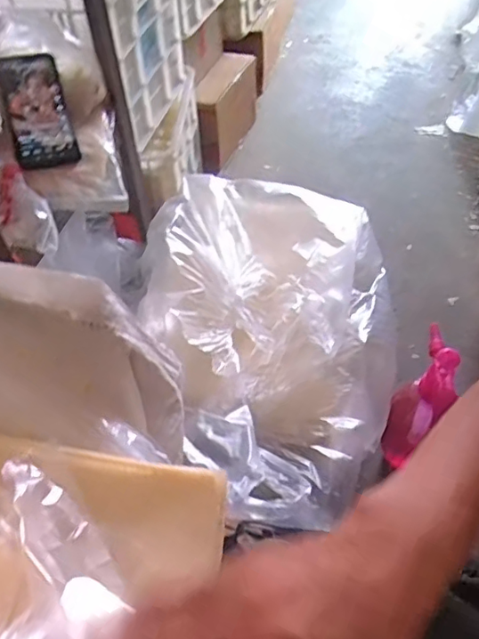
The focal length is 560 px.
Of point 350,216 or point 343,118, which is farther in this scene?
point 343,118

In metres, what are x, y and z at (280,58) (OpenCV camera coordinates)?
(0.152, -0.979, 2.046)

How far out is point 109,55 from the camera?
74.0cm

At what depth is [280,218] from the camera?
3.269 feet

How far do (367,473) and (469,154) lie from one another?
106.1cm

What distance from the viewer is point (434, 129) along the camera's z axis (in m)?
1.694

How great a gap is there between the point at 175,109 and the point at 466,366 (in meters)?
0.891

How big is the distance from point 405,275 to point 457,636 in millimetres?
1050

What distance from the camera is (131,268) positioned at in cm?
103.6

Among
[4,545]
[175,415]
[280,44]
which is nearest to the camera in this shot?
[4,545]

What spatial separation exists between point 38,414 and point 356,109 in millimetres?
1627

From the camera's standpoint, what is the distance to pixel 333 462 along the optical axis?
68.7 cm

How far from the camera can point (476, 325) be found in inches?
47.41

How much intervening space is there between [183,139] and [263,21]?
2.736 ft

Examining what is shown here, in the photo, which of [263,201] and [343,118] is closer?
[263,201]

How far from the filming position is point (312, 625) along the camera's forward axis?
225mm

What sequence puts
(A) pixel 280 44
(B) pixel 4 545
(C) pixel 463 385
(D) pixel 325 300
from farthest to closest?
1. (A) pixel 280 44
2. (C) pixel 463 385
3. (D) pixel 325 300
4. (B) pixel 4 545

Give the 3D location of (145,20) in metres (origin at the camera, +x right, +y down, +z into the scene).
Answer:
(-0.178, -0.568, 1.033)

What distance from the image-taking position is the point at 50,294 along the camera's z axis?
1.556 feet

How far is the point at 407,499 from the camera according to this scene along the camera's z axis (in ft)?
0.887

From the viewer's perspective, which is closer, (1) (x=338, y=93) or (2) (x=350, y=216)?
(2) (x=350, y=216)

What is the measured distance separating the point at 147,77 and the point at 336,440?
2.645ft

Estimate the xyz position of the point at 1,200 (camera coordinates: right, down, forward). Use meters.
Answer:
(-0.273, -0.136, 0.631)
